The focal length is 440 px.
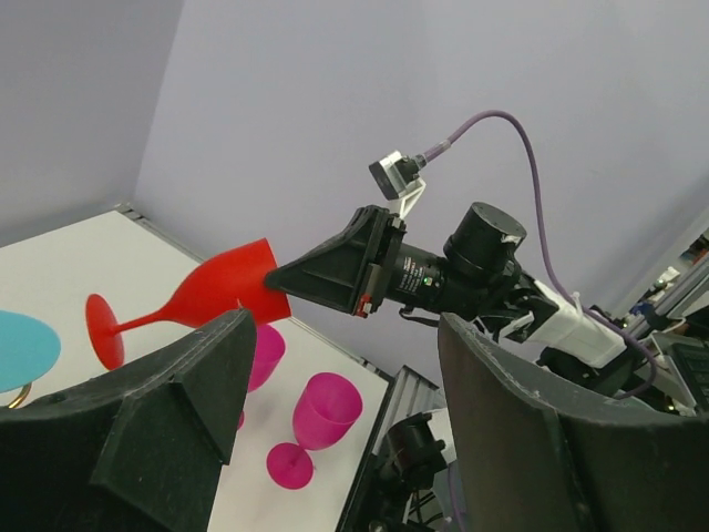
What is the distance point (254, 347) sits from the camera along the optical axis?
14.8 cm

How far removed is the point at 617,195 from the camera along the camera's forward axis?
2.503ft

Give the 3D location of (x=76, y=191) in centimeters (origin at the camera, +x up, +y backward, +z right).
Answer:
(15.4, -83.8, -55.2)

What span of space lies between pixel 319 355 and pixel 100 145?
58.9 centimetres

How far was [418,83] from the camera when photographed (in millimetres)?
768

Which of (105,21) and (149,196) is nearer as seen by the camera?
(105,21)

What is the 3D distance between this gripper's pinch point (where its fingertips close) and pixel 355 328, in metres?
0.835

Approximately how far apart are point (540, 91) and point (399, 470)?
2.136 feet

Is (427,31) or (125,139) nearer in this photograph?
(427,31)

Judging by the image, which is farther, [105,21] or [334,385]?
[105,21]

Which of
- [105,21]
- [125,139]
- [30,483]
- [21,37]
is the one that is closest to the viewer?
[30,483]

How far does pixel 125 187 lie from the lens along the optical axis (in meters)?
0.967

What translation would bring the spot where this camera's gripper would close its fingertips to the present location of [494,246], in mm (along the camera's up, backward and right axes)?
(37, -230, 123)

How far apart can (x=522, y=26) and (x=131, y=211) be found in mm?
877

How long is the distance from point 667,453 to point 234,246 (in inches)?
38.92

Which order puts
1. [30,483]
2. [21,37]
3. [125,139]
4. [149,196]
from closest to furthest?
[30,483] < [21,37] < [125,139] < [149,196]

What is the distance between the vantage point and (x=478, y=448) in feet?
0.321

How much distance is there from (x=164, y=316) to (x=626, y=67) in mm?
773

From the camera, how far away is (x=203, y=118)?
34.87 inches

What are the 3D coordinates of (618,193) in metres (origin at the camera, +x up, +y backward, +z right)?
(0.136, -0.762, 0.460)

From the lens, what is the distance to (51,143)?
72.4cm

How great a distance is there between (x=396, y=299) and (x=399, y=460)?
0.321 meters

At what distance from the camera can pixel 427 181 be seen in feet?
2.699

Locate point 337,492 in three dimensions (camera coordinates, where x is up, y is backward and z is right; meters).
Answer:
(-0.337, -0.653, -0.034)

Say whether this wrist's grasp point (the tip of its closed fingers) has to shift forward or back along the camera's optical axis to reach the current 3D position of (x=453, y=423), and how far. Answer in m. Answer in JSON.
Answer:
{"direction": "back", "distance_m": 0.026}

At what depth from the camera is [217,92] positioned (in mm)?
857

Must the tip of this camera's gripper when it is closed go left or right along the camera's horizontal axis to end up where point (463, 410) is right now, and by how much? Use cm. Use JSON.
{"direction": "right", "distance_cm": 3.1}
